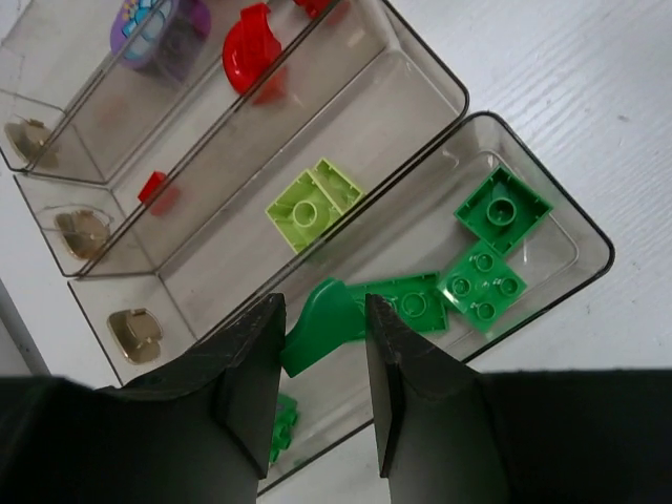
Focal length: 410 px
**Question:** Tell me the distance from the viewpoint to point 169,196. (Unit: mm) A rough figure will do.
**Answer:** ~229 mm

**Question:** Distance of point 570,280 from camera < 80 mm?
**Answer:** no

**Question:** What's the range from the camera to point 17,117 in mm? A rough figure will do.
**Answer:** ~287 mm

**Question:** Assess if point 463,356 is at a larger distance from the camera than point 16,275.
**Answer:** no

**Question:** Depth of point 576,300 from the viewer in mm? A rough figure will do.
**Answer:** ~202 mm

